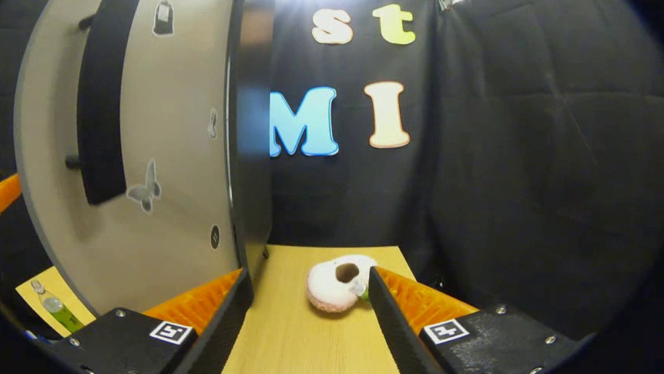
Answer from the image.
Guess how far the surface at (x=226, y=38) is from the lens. approx. 0.299 m
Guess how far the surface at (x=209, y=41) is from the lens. approx. 0.244 m
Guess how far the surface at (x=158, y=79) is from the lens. approx. 0.157 m
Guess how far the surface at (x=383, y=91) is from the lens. approx. 0.886 m
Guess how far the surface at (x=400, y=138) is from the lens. approx. 0.911 m
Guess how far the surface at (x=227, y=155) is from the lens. approx. 0.372 m
